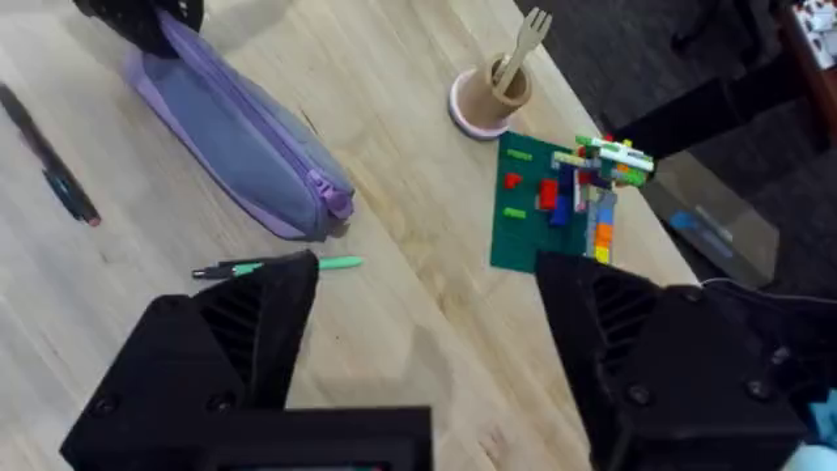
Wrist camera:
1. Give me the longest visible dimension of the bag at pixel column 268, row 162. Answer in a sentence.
I'd guess 193 mm.
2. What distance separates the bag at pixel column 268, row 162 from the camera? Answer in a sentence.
The camera is 365 mm from the bag at pixel column 268, row 162.
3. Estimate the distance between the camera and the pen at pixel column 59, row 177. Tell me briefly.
Close to 379 mm.
